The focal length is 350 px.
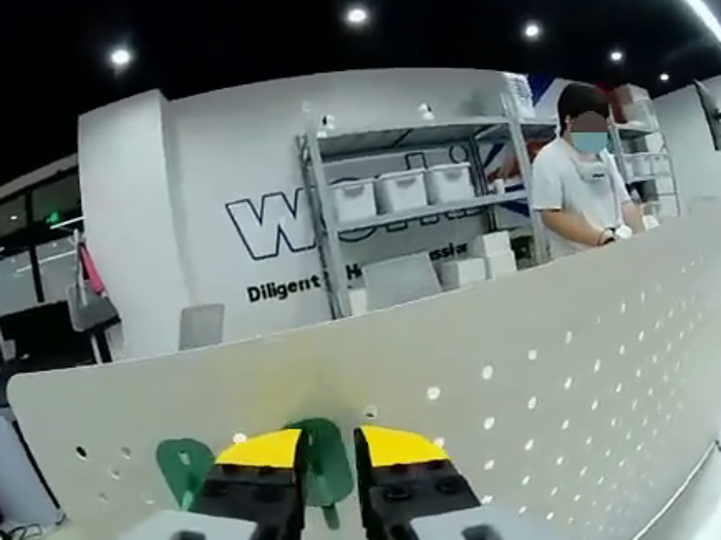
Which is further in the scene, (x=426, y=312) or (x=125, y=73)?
(x=125, y=73)

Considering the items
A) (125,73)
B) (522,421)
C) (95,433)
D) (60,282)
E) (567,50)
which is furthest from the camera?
(567,50)

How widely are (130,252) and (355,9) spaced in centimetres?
231.7

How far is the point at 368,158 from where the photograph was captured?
263.1cm

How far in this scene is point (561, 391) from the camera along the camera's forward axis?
5.92 inches

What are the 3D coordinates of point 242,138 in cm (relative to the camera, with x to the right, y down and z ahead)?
(-86.8, -99.5, 239.2)

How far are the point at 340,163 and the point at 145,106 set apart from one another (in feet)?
5.080

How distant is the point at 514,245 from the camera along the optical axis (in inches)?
111.33

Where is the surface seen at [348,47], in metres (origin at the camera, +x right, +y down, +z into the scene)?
(-0.052, -1.842, 2.479)

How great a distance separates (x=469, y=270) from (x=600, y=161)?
4.126ft

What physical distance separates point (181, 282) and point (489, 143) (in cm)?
273.7

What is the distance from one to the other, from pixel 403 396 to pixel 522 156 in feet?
8.298

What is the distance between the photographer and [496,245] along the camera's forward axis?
2385 millimetres

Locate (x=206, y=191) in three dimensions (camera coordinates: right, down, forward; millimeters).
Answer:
(-1117, -578, 2335)

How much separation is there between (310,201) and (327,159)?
0.327m

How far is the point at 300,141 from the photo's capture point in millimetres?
2447

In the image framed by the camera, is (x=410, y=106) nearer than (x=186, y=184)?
No

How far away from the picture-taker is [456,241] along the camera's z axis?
9.095 feet

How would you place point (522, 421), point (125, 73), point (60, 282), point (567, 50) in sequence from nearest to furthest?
1. point (522, 421)
2. point (125, 73)
3. point (60, 282)
4. point (567, 50)

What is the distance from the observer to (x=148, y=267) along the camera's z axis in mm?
2003

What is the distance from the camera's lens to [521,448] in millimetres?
147

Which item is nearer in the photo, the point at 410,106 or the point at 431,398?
the point at 431,398

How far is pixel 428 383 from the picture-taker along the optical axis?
132 millimetres
